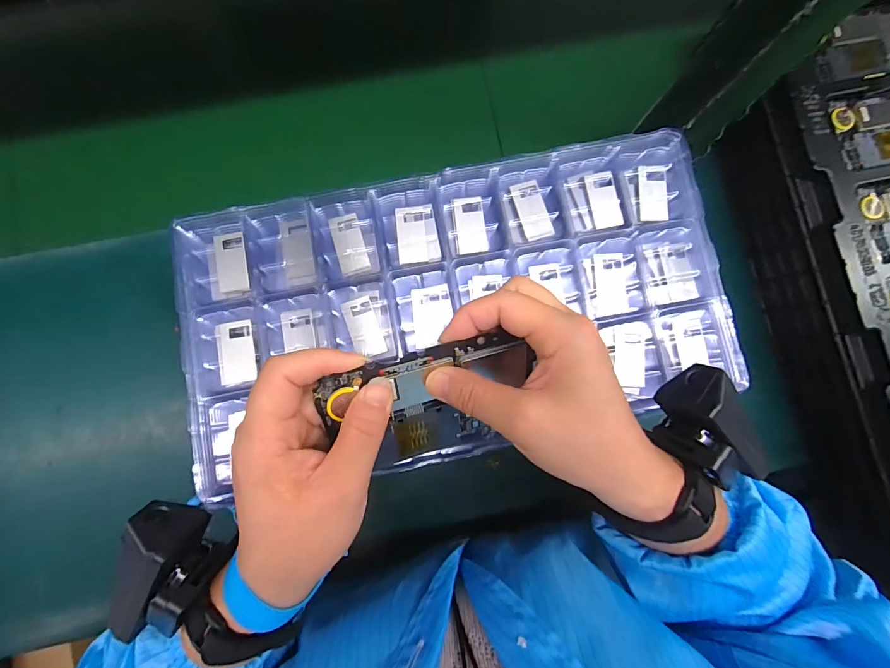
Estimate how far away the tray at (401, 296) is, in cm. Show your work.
Edge pixels: (183, 367), (715, 249)
Actual span: about 39.4 cm
Span in the image = sqrt((715 - 183)^2 + (367 - 249)^2) = 545 px
Focal length: about 390 px
Depth = focal length * actual span / span in the image = 390 * 39.4 / 545 = 28.2 cm
